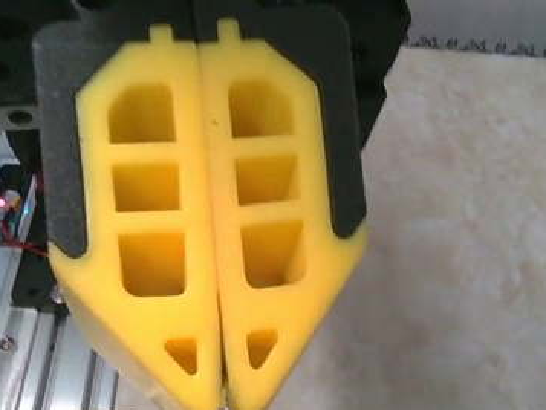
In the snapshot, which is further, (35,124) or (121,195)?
(35,124)

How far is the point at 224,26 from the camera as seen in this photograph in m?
0.100

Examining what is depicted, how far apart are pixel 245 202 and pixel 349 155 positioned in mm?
19

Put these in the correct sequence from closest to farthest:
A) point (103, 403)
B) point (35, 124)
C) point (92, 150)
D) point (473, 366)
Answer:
point (92, 150), point (35, 124), point (103, 403), point (473, 366)

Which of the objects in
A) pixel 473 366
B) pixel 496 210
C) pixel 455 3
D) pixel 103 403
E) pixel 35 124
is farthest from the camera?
pixel 455 3

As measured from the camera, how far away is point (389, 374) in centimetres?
41.1

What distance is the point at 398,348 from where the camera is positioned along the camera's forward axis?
425 mm

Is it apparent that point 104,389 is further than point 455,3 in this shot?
No

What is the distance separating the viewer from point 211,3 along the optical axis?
0.101 meters

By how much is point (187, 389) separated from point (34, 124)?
0.292ft

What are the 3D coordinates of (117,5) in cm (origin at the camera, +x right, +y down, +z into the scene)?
(-2.6, -3.3, 10.1)

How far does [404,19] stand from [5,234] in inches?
14.97

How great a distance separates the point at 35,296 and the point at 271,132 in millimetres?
349

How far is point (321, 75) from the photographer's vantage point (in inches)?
4.01

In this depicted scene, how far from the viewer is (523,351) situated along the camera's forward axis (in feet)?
1.440

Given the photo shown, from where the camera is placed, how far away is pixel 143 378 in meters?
0.095

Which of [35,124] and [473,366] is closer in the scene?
[35,124]

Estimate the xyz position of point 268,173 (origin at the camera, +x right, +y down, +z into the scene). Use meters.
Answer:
(-0.001, -0.005, 0.100)

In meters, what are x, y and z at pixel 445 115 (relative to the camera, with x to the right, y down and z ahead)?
(0.165, -0.085, 0.603)

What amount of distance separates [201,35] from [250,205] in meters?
0.029

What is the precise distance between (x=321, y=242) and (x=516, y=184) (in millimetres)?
501

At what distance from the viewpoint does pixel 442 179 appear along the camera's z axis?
543 millimetres

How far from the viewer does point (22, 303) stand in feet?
1.310
